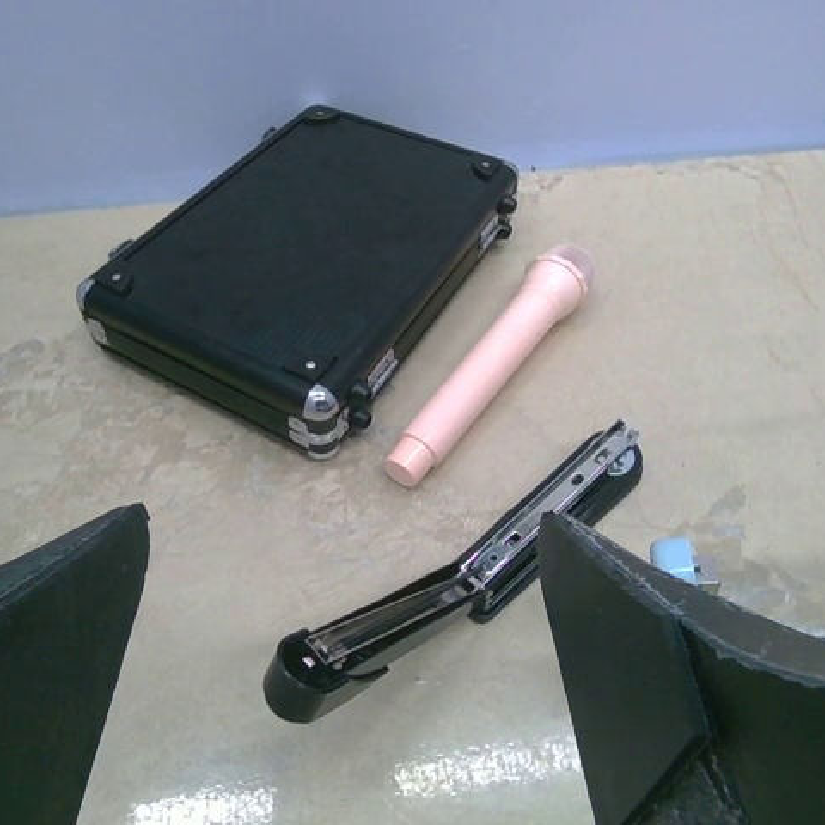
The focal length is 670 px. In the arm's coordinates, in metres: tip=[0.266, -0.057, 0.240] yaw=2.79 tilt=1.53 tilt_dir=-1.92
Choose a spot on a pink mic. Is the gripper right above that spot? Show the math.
Pink mic: at (557, 279)
Going straight down, the gripper lands at: (367, 767)
Error right in the picture ≈ 0.137 m
Error up in the picture ≈ 0.307 m
Picture right, in the arm's axes = (cos(yaw), sin(yaw)) = (cos(2.79), sin(2.79)) = (-0.939, 0.344)
Picture up, in the arm's axes = (-sin(yaw), cos(yaw)) = (-0.344, -0.939)
Move = error right × picture right + error up × picture up = 0.137 × (-0.939, 0.344) + 0.307 × (-0.344, -0.939) = (-0.234, -0.241) m
Goal = tip + move = (0.266, -0.057) + (-0.234, -0.241) = (0.032, -0.298) m
Length of the move = √((-0.234)² + (-0.241)²) = 0.336 m
Lined up (within 0.02 m)? 0.336 ≥ 0.02, so no
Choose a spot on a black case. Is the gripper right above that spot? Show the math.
Black case: at (286, 287)
Going straight down, the gripper lands at: (367, 767)
Error right in the picture ≈ -0.053 m
Error up in the picture ≈ 0.276 m
Picture right, in the arm's axes = (cos(yaw), sin(yaw)) = (cos(2.79), sin(2.79)) = (-0.939, 0.344)
Picture up, in the arm's axes = (-sin(yaw), cos(yaw)) = (-0.344, -0.939)
Move = error right × picture right + error up × picture up = -0.053 × (-0.939, 0.344) + 0.276 × (-0.344, -0.939) = (-0.045, -0.277) m
Goal = tip + move = (0.266, -0.057) + (-0.045, -0.277) = (0.221, -0.334) m
Length of the move = √((-0.045)² + (-0.277)²) = 0.281 m
Lined up (within 0.02 m)? 0.281 ≥ 0.02, so no
